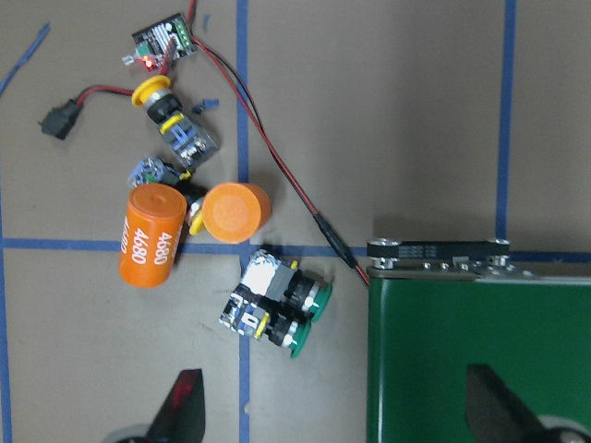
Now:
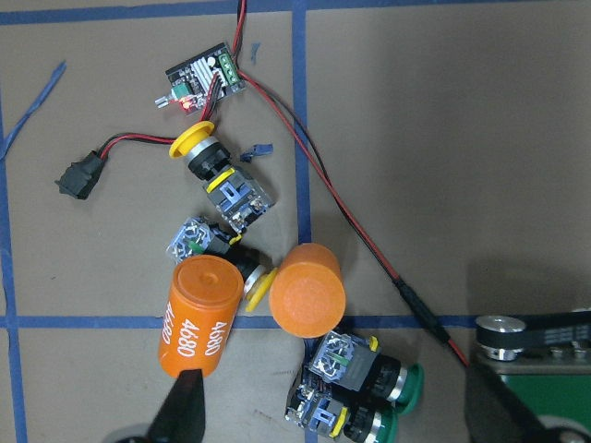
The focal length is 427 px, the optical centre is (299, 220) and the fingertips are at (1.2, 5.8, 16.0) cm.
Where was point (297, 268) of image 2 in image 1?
[224, 188]
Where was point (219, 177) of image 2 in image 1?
[170, 120]
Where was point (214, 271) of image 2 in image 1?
[163, 195]
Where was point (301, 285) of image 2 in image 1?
[226, 201]
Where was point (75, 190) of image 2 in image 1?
[54, 130]
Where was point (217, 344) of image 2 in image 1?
[164, 255]
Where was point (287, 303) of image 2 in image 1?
[216, 215]
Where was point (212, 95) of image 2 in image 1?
[169, 55]
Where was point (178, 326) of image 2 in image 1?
[132, 235]
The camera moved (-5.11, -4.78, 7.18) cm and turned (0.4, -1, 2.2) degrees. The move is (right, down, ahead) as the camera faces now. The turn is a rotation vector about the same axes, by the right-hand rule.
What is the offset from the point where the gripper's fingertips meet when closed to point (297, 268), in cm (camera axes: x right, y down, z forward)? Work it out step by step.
Same point in image 1: (224, 188)
Lens distortion: small
Corrected for the turn = (224, 188) rotated by (-0.4, 1, -2.2) degrees = (231, 194)
Parallax in y = 194 - 268 = -74 px
Pixels from centre = 194 - 220 = -26 px
Depth = (focal length * move down - pixels from centre * move ahead) / parallax = (427 * (-4.78) - (-26) * 7.18) / (-74) = (-2041.06 - (-186.68)) / (-74) = -1854.38 / (-74) = 25.1 cm
Right of the camera = (x - centre x) * depth / focal length = (297 - 299) * 25.1 / 427 = -0.1 cm
Down from the camera = (y - centre y) * depth / focal length = (268 - 220) * 25.1 / 427 = 2.8 cm
Offset = (right, down, depth) - fingertips = (-0.1, 2.8, 25.1) - (1.2, 5.8, 16.0) = (-1.3, -3.0, 9.1) cm
Is that point where the fingertips would close? no
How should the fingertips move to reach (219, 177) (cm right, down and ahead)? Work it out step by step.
Same point in image 1: (170, 120)
Lens distortion: small
Corrected for the turn = (170, 120) rotated by (-0.4, 1, -2.2) degrees = (175, 128)
Parallax in y = 128 - 177 = -49 px
Pixels from centre = 128 - 220 = -92 px
Depth = (focal length * move down - pixels from centre * move ahead) / parallax = (427 * (-4.78) - (-92) * 7.18) / (-49) = (-2041.06 - (-660.56)) / (-49) = -1380.5 / (-49) = 28.2 cm
Right of the camera = (x - centre x) * depth / focal length = (219 - 299) * 28.2 / 427 = -5.3 cm
Down from the camera = (y - centre y) * depth / focal length = (177 - 220) * 28.2 / 427 = -2.8 cm
Offset = (right, down, depth) - fingertips = (-5.3, -2.8, 28.2) - (1.2, 5.8, 16.0) = (-6.5, -8.6, 12.2) cm
Is that point where the fingertips would close? no
